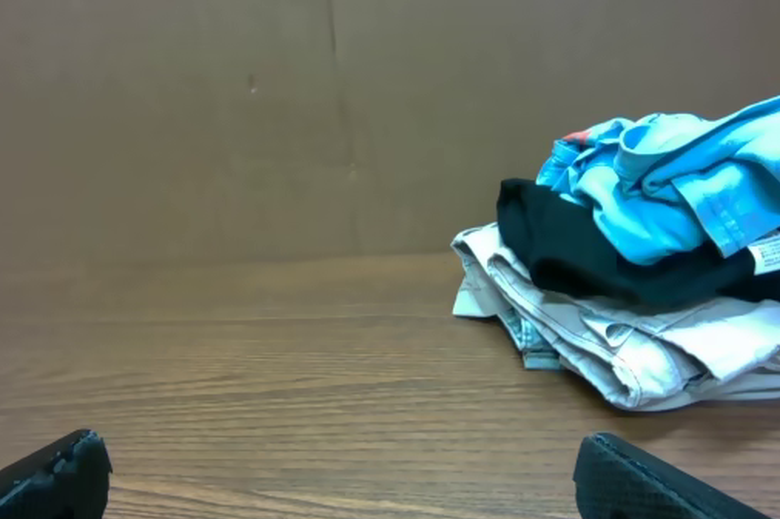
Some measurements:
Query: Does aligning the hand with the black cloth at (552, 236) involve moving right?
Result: Yes.
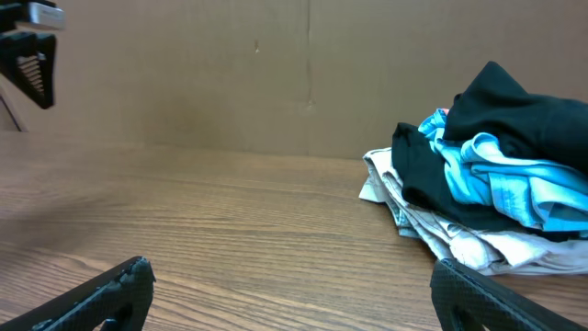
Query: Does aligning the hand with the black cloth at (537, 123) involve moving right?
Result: Yes.
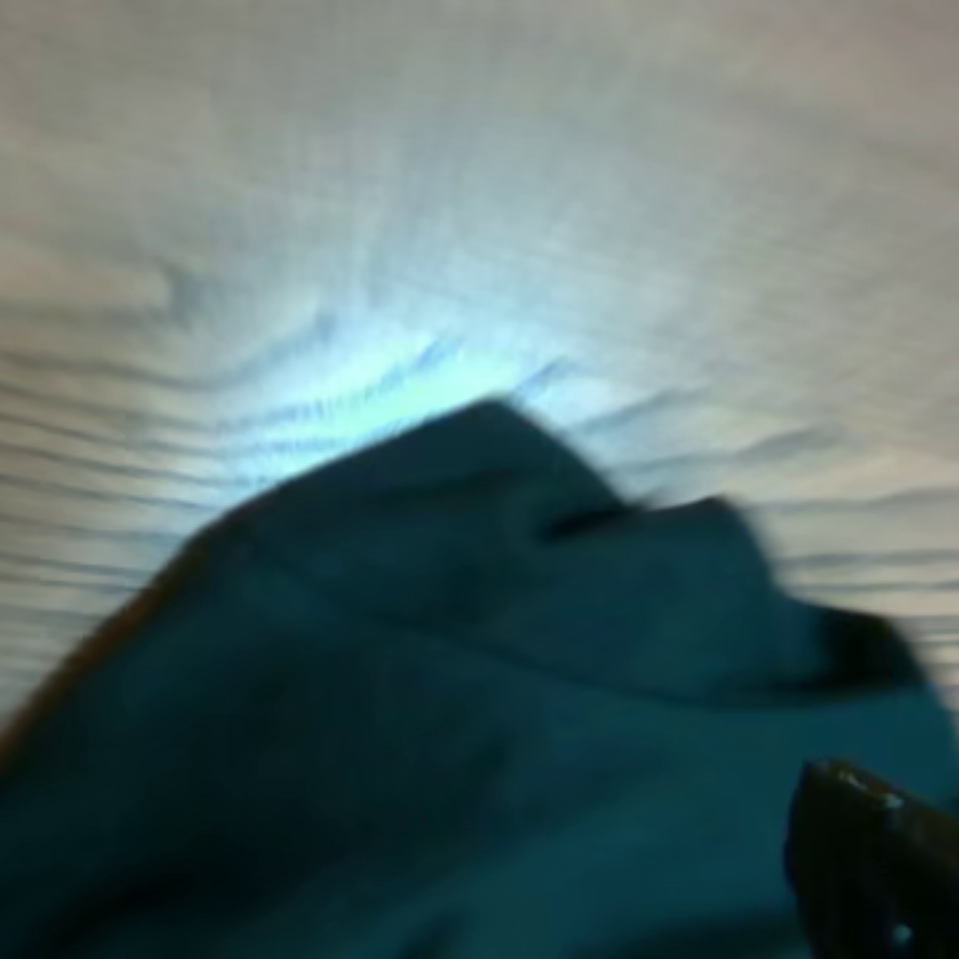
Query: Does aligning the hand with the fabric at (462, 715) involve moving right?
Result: Yes.
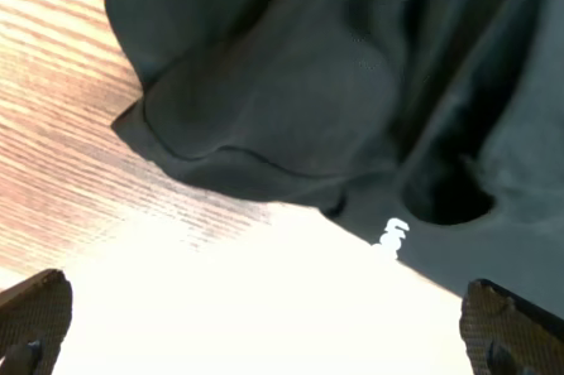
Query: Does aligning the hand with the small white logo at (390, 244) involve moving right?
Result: Yes.
